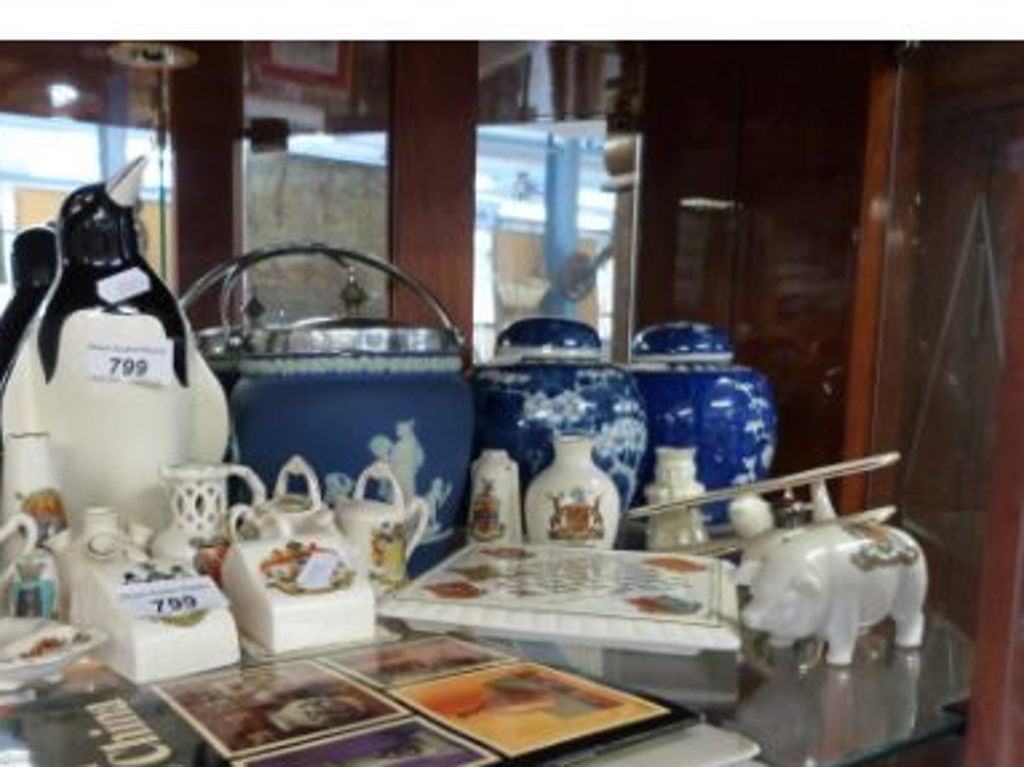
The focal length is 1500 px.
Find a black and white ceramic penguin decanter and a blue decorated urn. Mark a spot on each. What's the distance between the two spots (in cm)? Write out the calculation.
Black and white ceramic penguin decanter: pixel (113, 364), depth ≈ 83.6 cm
Blue decorated urn: pixel (704, 404), depth ≈ 105.4 cm
Gap across the image ≈ 37.3 cm
Depth gap = 105.4 - 83.6 = 21.8 cm
Straight-line distance = sqrt(gap across the image^2 + depth gap^2) = sqrt(37.3^2 + 21.8^2) = 43.2 cm
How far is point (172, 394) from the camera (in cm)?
85.9
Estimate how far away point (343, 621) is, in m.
0.778
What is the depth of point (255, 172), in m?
1.427
